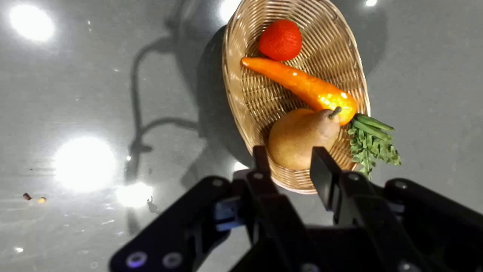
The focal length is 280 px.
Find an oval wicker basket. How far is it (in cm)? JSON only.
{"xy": [260, 101], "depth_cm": 33.1}
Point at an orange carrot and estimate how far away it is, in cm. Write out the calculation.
Position in the image: (321, 95)
Opposite edges: (258, 57), (354, 115)
Apparent size = sqrt((354 - 258)^2 + (115 - 57)^2) = 112 px
Actual size ≈ 12.3 cm
Distance = focal length * actual size / apparent size = 280 * 12.3 / 112 = 30.8 cm
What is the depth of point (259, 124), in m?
0.336
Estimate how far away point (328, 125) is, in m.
0.243
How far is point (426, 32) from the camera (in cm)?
41.3
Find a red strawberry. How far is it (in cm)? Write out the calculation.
Position in the image: (280, 39)
Opposite edges: (261, 36), (301, 44)
Apparent size = sqrt((301 - 261)^2 + (44 - 36)^2) = 41 px
Actual size ≈ 4.4 cm
Distance = focal length * actual size / apparent size = 280 * 4.4 / 41 = 30.0 cm
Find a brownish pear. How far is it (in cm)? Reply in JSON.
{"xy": [306, 129], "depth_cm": 26.0}
